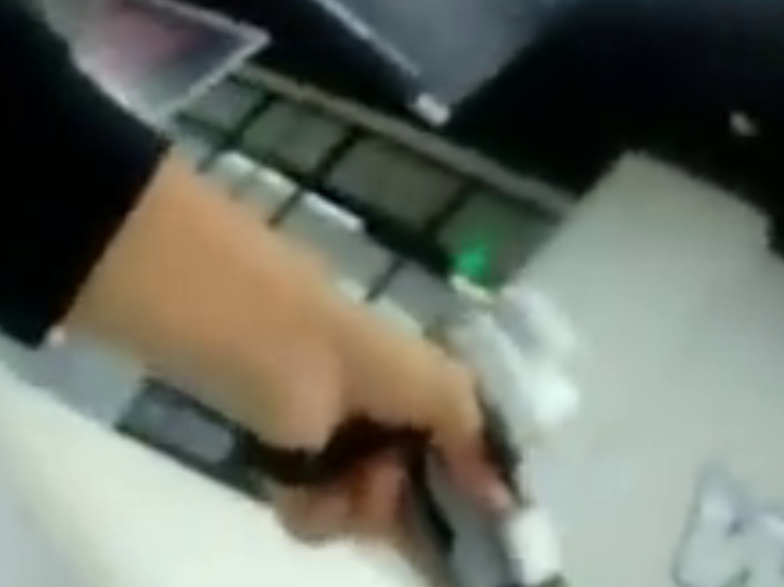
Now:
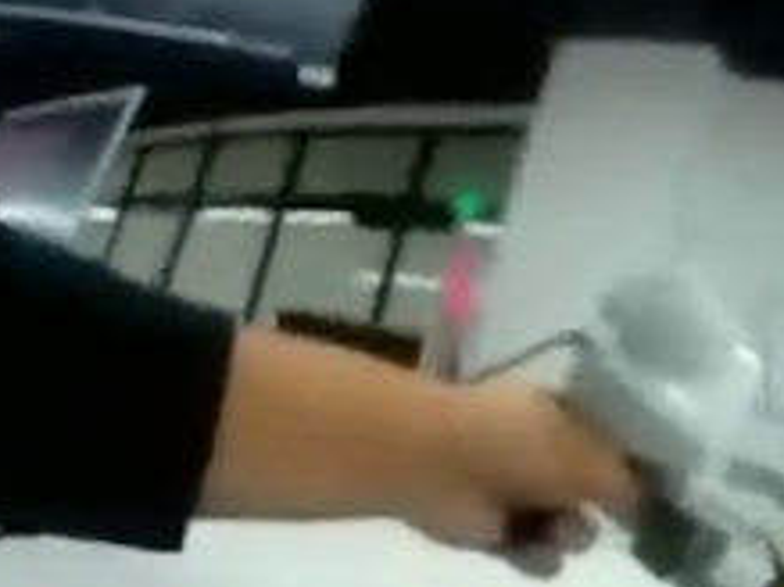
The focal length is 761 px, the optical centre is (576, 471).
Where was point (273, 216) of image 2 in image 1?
[294, 191]
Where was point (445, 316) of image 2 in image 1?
hidden
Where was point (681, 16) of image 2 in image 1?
[752, 178]
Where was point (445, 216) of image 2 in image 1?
[445, 263]
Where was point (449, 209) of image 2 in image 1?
[451, 257]
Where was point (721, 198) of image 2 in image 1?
[711, 359]
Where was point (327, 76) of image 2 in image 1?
[441, 113]
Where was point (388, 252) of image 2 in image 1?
[382, 273]
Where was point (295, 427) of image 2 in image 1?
moved
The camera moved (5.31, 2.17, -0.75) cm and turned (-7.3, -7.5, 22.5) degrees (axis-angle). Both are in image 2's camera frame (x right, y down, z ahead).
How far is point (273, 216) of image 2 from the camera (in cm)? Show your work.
Same point in image 1: (294, 191)
Lens distortion: too large to triangulate
Depth by eye: about 429.7 cm
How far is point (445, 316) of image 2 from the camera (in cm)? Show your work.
Same point in image 1: hidden, so can't triangulate
Depth by eye: about 286.2 cm
